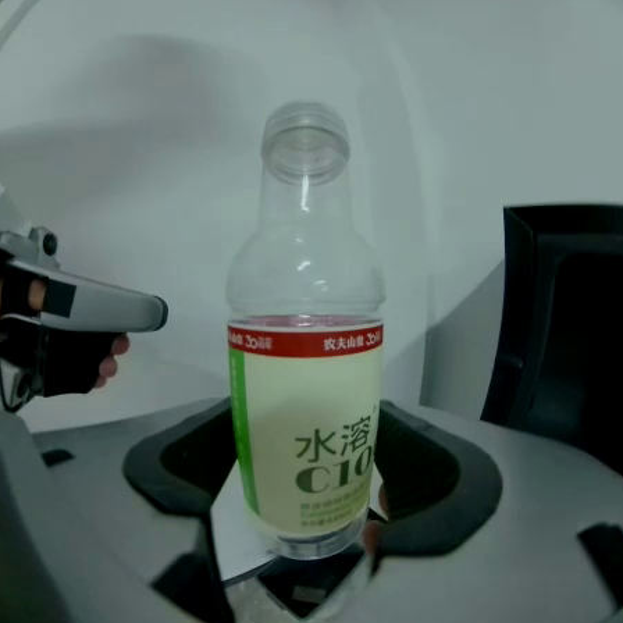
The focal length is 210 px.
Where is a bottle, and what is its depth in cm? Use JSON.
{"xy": [305, 285], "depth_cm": 6.1}
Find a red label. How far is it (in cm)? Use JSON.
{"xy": [284, 344], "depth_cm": 5.6}
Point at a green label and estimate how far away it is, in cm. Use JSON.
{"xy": [237, 359], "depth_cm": 6.3}
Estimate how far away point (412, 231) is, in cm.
44.3
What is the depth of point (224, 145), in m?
0.312
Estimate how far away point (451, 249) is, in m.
0.423
